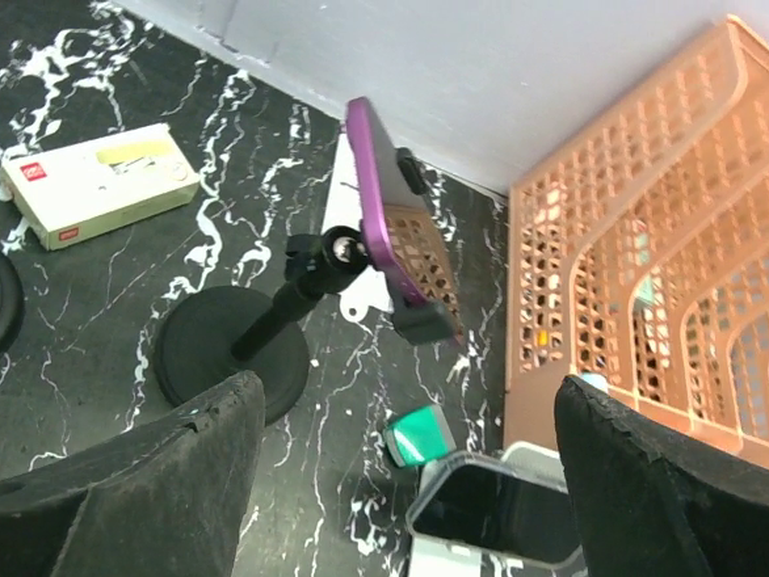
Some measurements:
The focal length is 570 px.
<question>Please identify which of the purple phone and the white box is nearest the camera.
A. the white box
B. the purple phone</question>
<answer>B</answer>
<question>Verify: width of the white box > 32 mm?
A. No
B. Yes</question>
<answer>B</answer>
